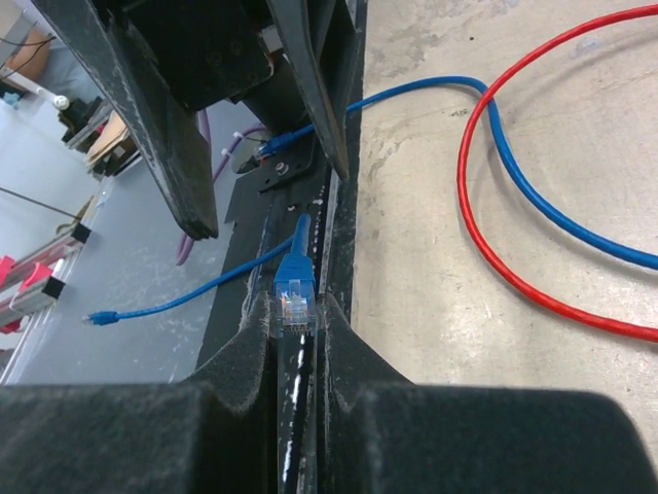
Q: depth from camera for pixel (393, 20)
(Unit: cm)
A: 50.2 cm
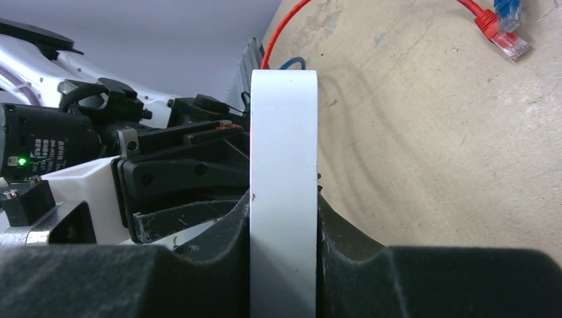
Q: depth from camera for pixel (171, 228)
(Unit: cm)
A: 19.1 cm
